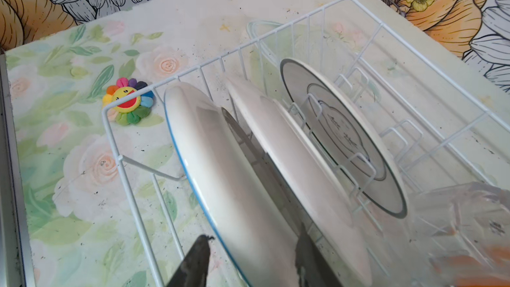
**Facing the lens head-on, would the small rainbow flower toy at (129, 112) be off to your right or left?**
right

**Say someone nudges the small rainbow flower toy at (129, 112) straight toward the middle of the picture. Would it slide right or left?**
right

